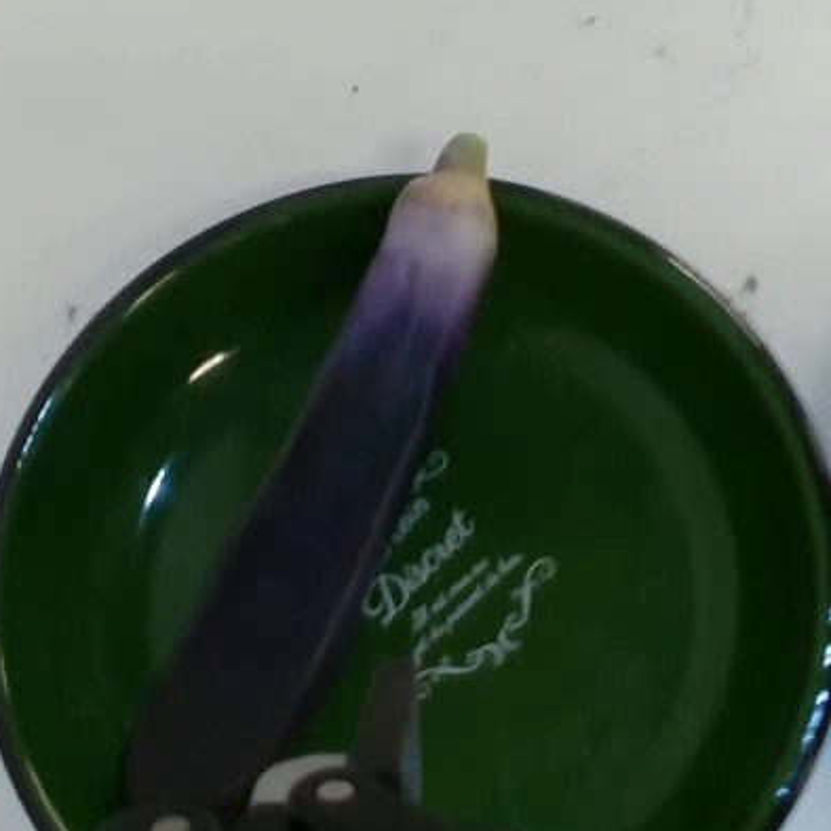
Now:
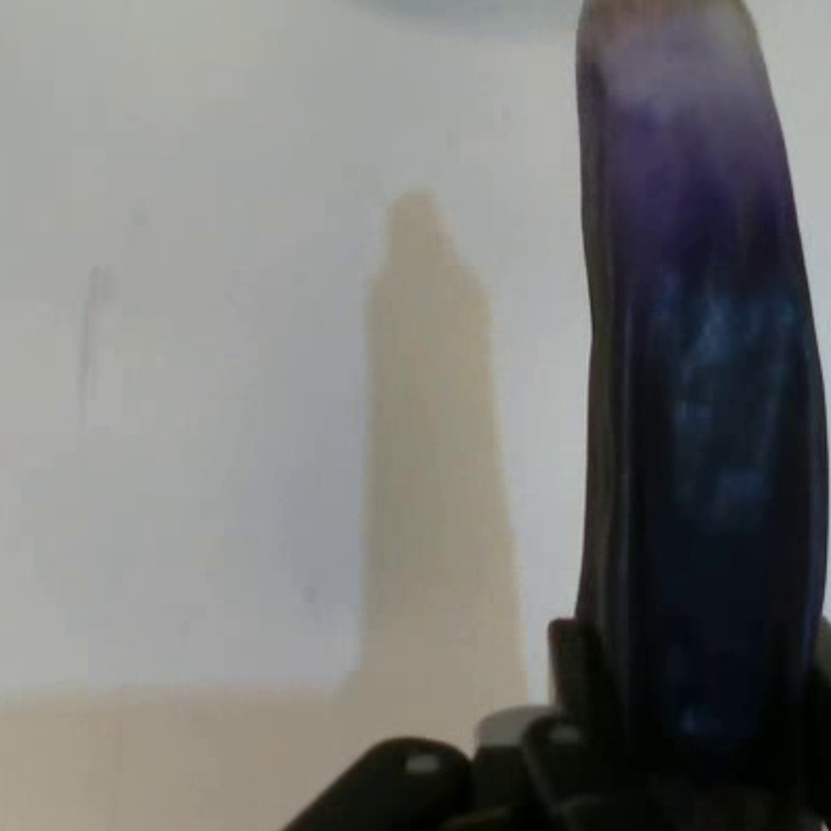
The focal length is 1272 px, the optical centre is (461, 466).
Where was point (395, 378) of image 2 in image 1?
out of view
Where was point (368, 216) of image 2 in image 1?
out of view
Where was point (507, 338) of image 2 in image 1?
out of view
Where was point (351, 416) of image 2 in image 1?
out of view
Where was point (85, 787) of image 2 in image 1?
out of view
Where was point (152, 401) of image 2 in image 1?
out of view
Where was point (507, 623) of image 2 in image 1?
out of view
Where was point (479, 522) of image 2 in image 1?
out of view
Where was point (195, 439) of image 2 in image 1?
out of view
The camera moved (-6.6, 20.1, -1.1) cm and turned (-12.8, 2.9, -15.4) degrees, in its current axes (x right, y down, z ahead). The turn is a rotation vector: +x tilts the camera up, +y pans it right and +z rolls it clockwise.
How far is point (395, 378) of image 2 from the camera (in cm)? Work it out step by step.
Same point in image 1: out of view, so can't triangulate
Depth by eye ≈ 34.8 cm
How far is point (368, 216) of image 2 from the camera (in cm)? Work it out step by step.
Same point in image 1: out of view, so can't triangulate
Depth by eye ≈ 35.2 cm
